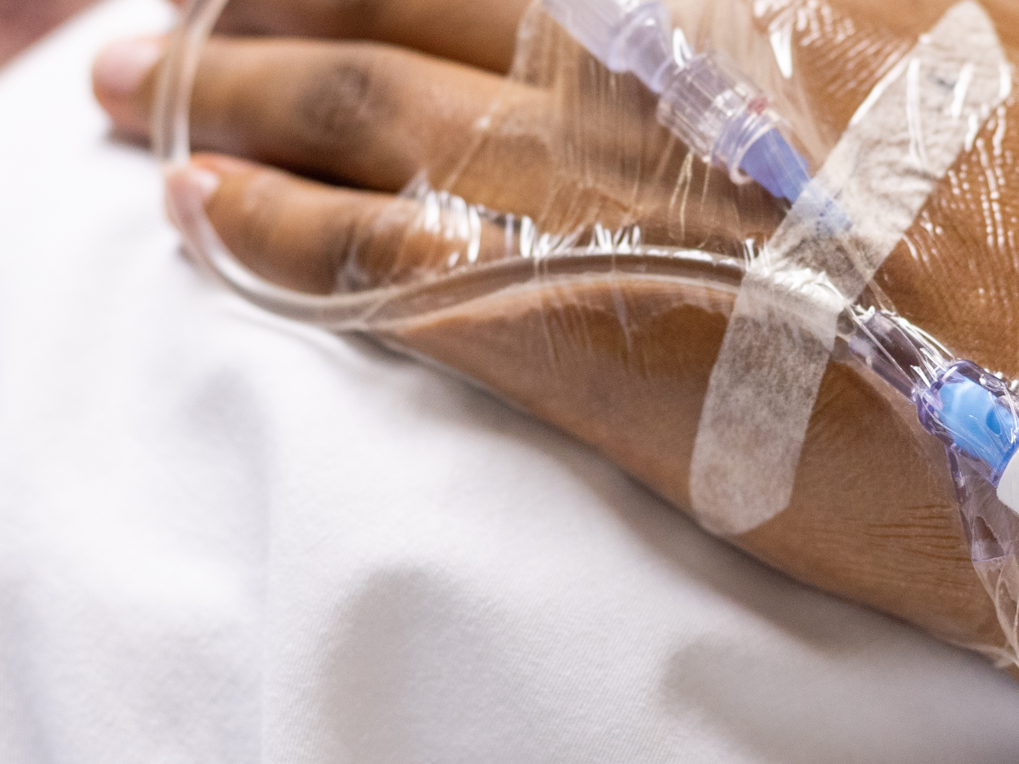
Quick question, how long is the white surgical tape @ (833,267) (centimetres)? 7.5 centimetres
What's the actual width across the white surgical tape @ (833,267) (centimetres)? 1.3 centimetres
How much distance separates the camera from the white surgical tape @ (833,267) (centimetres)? 32.9 centimetres
